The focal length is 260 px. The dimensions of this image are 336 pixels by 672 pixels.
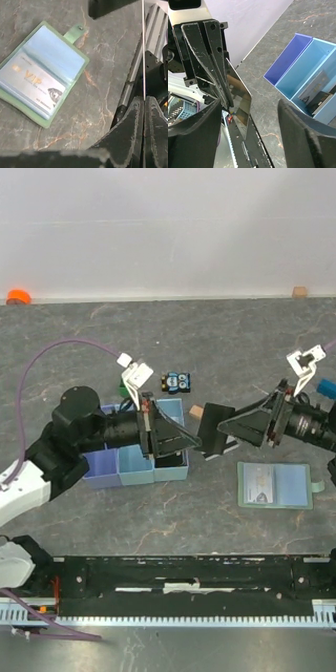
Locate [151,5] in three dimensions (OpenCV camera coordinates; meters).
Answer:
(0.188, -0.222, 0.716)

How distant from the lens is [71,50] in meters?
0.473

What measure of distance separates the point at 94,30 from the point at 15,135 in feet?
0.865

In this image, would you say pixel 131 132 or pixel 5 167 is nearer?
pixel 5 167

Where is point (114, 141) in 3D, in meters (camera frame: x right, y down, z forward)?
(0.010, 0.018, 0.086)

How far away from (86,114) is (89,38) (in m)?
0.158

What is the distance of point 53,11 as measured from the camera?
0.501 metres

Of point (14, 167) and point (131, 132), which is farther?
point (131, 132)

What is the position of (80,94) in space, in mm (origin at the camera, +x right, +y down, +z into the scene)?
(-3, 18, 458)

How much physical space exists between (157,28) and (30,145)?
0.468 meters

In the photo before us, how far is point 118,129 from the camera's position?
9.6 cm

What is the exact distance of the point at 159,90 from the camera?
501 mm

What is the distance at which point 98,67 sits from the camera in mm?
506

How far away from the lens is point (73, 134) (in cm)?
42.2

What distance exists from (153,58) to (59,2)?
0.800 feet

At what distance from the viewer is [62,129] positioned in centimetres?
41.6

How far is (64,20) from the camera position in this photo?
1.665ft

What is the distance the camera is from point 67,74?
0.448m

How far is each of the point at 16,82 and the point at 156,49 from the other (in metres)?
0.380

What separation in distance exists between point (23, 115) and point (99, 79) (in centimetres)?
15.9
